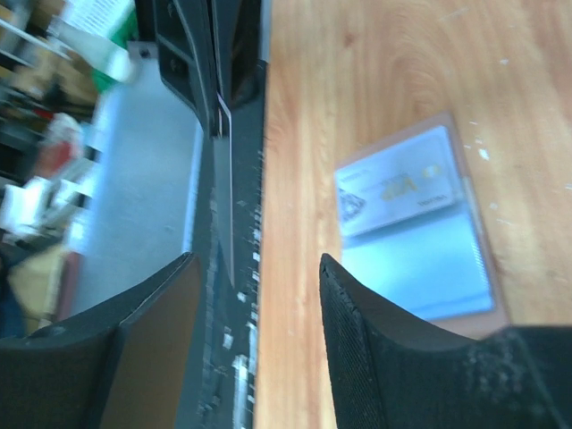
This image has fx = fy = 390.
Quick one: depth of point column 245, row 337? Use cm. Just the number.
36.1

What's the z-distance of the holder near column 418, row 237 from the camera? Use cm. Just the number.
26.5

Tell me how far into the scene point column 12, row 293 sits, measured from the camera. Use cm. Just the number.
95.3

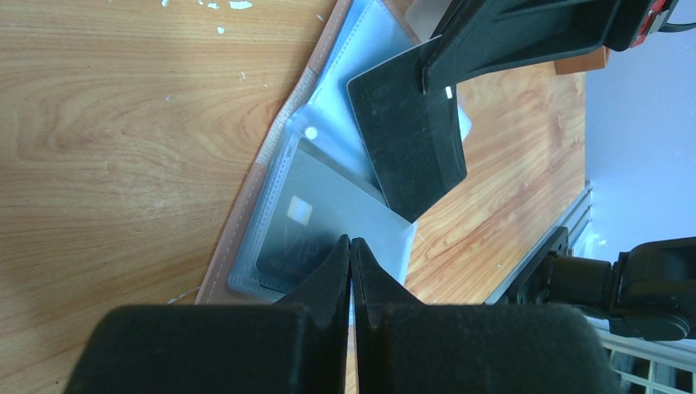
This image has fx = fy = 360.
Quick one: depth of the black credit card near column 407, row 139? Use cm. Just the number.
16.2

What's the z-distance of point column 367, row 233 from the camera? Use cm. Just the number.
16.4

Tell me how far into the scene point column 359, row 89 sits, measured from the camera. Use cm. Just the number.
14.2

